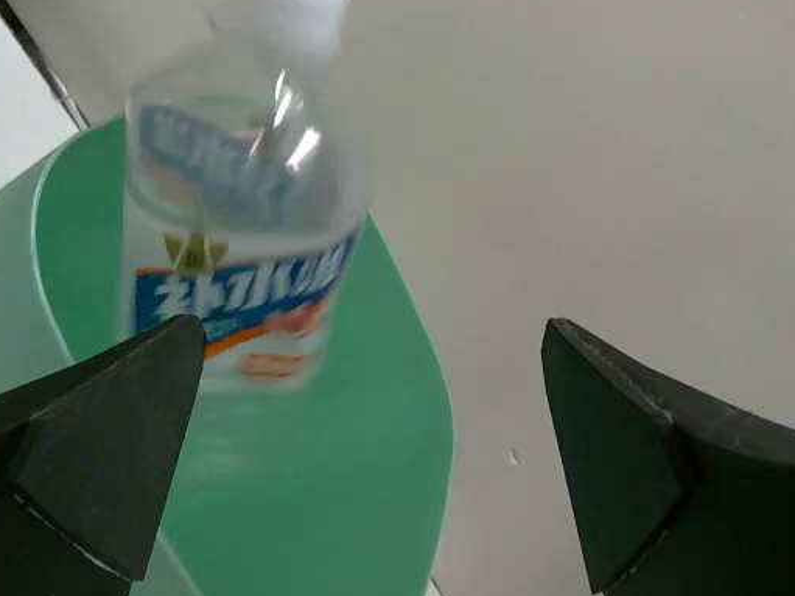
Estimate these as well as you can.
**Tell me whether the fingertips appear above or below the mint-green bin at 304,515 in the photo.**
Above.

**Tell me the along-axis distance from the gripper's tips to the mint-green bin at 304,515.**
17mm.

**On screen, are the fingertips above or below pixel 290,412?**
Above.

